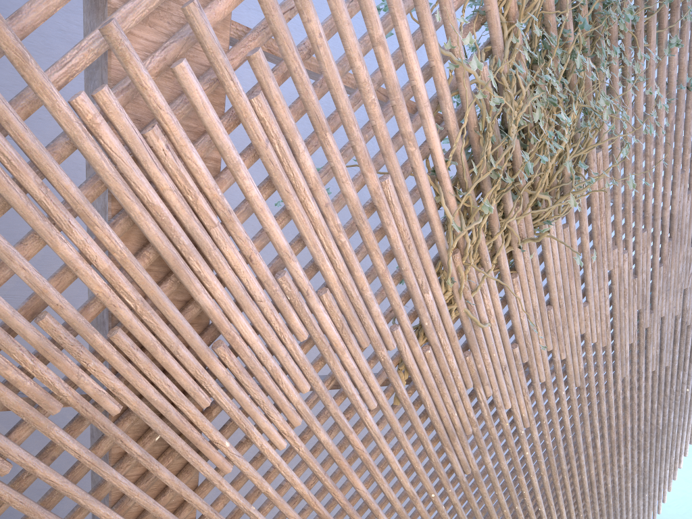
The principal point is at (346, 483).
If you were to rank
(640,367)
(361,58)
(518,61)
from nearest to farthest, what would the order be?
(361,58), (518,61), (640,367)

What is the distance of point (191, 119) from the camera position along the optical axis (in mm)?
1164

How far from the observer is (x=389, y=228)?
1528 millimetres

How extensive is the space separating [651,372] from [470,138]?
2.49 metres

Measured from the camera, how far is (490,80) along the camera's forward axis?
147 centimetres

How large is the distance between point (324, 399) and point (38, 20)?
991mm

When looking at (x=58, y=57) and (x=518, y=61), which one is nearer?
(x=518, y=61)

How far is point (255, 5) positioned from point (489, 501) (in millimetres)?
2392

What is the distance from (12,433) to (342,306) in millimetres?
870

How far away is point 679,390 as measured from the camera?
3844mm

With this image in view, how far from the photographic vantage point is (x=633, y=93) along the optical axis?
1.93 meters

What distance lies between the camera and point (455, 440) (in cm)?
220

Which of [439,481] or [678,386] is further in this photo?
[678,386]

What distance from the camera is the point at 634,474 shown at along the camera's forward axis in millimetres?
3979

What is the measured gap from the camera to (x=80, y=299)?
97.5 inches

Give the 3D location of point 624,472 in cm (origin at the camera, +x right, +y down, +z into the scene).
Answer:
(188, -7, 377)

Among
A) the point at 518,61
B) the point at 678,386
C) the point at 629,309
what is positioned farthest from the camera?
the point at 678,386

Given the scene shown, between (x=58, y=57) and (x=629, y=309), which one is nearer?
(x=58, y=57)

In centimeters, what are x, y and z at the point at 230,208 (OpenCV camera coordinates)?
(-25, -60, 121)

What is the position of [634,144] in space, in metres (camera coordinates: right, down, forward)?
(1.15, -1.34, 2.21)

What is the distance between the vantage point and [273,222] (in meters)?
1.29

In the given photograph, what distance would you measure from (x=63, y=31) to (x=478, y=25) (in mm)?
1573

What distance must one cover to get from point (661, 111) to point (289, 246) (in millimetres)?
1860
